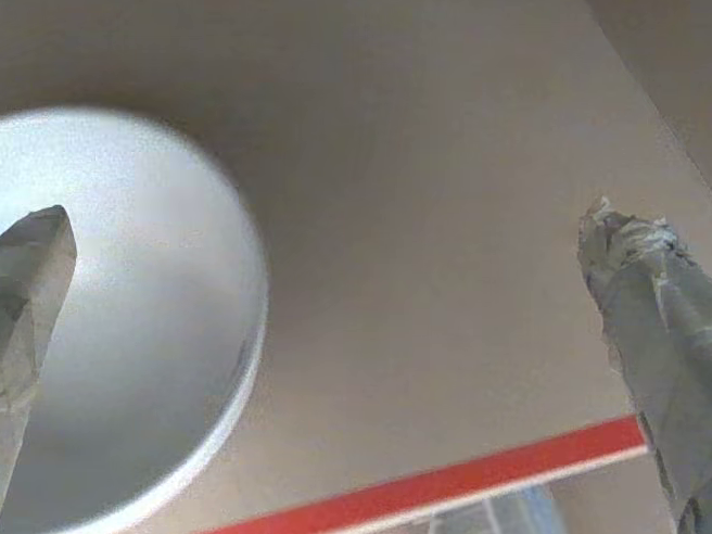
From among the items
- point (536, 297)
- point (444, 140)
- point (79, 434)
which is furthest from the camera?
point (444, 140)

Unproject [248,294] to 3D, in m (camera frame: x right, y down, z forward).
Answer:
(-0.029, 0.007, 0.185)

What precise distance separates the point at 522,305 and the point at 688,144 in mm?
91

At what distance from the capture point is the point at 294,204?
0.845ft

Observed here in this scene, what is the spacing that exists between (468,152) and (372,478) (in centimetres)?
13.0

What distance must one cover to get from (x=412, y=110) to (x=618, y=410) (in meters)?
0.135

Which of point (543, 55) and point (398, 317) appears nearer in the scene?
point (398, 317)

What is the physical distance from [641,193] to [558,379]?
8.2 cm

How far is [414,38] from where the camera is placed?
301 mm

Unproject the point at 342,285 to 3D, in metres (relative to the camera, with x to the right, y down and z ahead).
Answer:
(-0.006, 0.007, 0.244)

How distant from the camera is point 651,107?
0.920 feet

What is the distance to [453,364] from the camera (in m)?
0.232

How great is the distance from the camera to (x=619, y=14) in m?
0.302

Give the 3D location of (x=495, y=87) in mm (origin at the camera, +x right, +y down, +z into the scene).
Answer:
(55, -72, 289)

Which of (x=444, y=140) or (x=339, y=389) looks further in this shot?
(x=444, y=140)

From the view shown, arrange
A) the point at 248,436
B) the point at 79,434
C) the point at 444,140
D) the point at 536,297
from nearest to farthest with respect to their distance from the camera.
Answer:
the point at 79,434, the point at 248,436, the point at 536,297, the point at 444,140

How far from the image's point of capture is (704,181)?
0.865ft

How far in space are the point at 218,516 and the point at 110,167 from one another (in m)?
0.111

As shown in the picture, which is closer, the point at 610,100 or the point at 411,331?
the point at 411,331

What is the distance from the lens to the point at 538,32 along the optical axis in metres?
0.302

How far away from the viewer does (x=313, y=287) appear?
0.243 meters

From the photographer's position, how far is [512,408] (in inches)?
8.87

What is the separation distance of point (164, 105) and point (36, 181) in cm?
7.3
